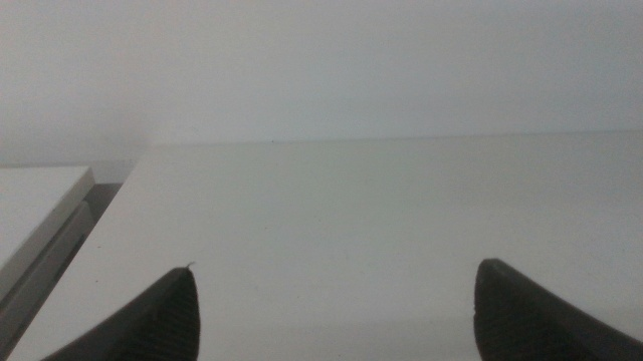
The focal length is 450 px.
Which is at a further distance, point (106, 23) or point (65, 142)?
point (65, 142)

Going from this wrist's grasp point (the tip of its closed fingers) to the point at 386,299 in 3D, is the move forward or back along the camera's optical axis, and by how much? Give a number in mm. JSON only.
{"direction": "forward", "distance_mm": 247}

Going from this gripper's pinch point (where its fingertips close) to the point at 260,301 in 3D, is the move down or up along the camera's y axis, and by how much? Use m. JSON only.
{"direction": "down", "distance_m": 0.067}

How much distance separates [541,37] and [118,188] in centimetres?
59.4

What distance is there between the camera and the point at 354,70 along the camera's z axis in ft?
1.955

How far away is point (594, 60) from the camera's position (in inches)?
23.94

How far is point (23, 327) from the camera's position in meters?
0.404

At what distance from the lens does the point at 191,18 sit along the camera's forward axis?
55.7 centimetres

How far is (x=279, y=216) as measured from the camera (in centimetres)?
47.6

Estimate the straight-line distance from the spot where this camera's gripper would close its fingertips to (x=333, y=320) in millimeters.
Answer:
238

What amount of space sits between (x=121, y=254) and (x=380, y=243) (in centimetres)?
24.1

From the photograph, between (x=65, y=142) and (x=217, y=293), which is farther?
(x=65, y=142)

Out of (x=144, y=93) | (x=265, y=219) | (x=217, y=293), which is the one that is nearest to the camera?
(x=217, y=293)

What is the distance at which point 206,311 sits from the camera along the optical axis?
356mm

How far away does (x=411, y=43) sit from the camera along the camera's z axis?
0.582 metres

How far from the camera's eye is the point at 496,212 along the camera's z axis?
1.554 ft

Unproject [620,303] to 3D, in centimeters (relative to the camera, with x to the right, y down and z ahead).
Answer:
(22.9, 9.4, 35.5)

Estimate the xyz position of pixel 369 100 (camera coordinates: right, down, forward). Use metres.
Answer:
(0.058, -0.112, 0.617)

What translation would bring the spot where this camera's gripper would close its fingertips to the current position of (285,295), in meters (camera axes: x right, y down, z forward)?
(-0.037, 0.063, 0.251)

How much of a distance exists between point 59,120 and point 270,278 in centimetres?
42.0

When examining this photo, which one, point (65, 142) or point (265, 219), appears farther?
point (65, 142)

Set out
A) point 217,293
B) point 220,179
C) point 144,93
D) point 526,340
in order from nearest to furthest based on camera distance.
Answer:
point 526,340
point 217,293
point 220,179
point 144,93

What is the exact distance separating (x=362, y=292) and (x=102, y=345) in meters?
0.306

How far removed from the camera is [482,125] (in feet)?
2.115

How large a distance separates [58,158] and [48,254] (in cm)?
22.3

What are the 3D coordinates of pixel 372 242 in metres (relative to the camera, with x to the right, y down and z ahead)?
(0.044, 0.057, 0.432)

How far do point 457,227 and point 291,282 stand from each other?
0.582 ft
